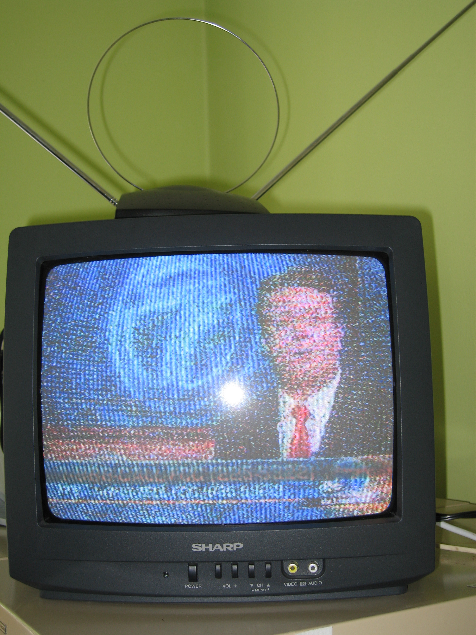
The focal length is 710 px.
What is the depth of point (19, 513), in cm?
54.6
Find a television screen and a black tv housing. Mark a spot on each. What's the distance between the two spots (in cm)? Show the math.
Television screen: pixel (216, 389), depth ≈ 54.5 cm
Black tv housing: pixel (264, 544), depth ≈ 53.5 cm
Difference in the image plane ≈ 12.0 cm
Depth difference = 54.5 − 53.5 = 1.0 cm
Total distance = √(difference in the image plane² + depth difference²) = √(12.0² + 1.0²) = 12.0 cm
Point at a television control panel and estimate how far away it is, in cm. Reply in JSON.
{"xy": [242, 578], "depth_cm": 53.5}
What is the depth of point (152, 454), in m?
0.544
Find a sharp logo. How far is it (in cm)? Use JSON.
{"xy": [217, 547], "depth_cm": 53.5}
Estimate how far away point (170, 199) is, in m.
0.624
